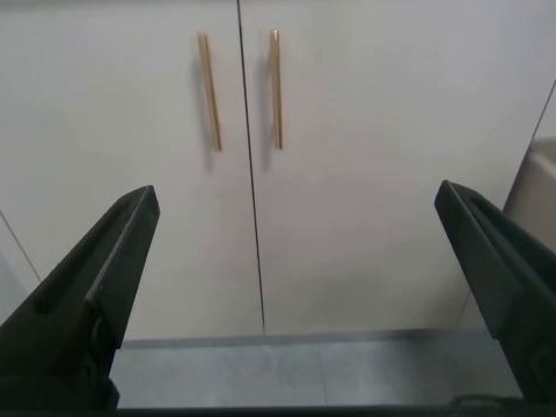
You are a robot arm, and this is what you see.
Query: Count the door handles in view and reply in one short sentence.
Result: There are two door handles.
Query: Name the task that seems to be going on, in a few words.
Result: Opening a cabinet
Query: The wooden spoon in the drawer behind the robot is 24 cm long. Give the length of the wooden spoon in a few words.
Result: 24 cm long
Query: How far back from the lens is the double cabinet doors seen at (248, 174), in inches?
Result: The double cabinet doors seen at (248, 174) sits about 21.4 in away.
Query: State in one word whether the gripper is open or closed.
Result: Open
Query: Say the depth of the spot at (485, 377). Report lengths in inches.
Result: Depth: 32.5 in.
